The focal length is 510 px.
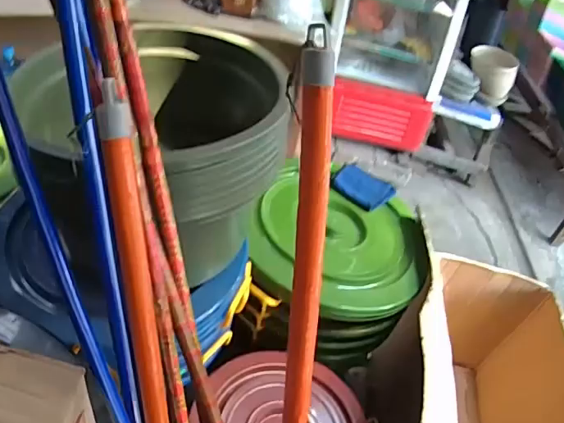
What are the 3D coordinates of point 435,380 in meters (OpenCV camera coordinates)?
(0.329, 0.327, 0.972)

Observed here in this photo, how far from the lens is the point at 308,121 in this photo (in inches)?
12.54

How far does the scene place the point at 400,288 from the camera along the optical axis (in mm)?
1136

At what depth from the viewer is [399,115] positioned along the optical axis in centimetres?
238.5

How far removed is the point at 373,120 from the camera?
95.55 inches

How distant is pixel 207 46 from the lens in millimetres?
894

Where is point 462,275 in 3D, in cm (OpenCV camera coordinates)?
(58.1, 17.5, 153.4)

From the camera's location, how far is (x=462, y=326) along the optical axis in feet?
5.479

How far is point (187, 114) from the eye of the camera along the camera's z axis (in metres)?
0.935

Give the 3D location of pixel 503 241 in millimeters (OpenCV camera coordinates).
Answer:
(1224, 107, 2587)

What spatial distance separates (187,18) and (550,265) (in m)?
2.164

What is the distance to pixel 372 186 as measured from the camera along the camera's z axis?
1.330 meters

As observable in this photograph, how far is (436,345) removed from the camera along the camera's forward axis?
3.456ft
